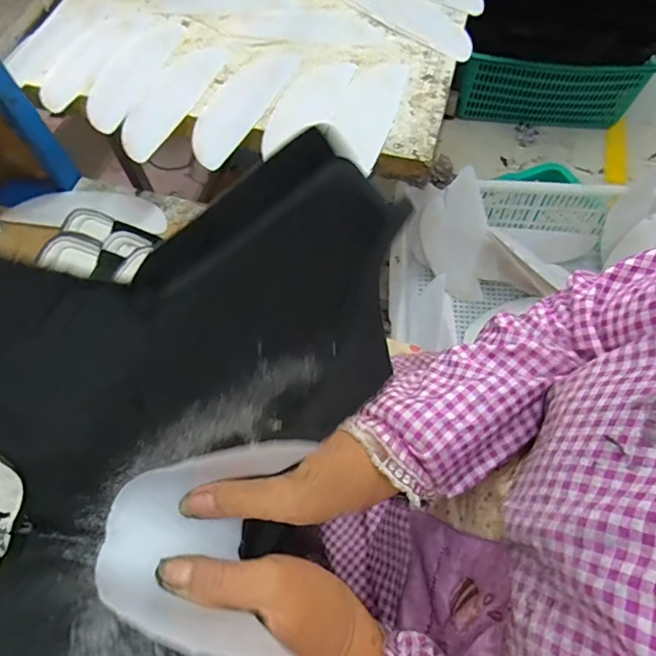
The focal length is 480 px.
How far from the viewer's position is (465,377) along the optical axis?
315mm

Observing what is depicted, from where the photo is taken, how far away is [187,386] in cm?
21.3

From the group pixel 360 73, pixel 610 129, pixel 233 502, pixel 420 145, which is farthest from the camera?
pixel 610 129

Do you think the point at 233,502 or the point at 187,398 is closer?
the point at 187,398

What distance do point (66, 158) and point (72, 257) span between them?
0.297 m

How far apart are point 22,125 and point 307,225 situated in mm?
503

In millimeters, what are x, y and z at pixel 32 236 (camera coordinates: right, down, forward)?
(-348, -108, 561)

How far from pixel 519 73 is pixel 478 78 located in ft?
0.400

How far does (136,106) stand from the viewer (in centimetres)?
56.2

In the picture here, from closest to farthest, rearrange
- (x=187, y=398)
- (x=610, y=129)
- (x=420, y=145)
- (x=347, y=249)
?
1. (x=347, y=249)
2. (x=187, y=398)
3. (x=420, y=145)
4. (x=610, y=129)

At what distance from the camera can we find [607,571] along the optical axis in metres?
0.196

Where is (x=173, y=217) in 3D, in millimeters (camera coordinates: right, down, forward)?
(-187, -134, 578)

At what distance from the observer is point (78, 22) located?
2.077ft

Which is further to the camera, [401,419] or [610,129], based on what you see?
[610,129]

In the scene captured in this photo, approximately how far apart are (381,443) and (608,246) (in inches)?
37.00

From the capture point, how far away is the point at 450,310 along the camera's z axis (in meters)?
0.988

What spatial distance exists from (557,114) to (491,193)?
0.827 m

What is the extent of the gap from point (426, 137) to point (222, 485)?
1.426 ft

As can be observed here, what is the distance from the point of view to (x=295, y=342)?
20.3 centimetres

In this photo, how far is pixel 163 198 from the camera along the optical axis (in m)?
0.592

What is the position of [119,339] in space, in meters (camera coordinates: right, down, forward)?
(-0.087, 0.005, 0.198)

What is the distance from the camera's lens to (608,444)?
23.0cm

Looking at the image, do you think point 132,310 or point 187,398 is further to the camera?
point 187,398
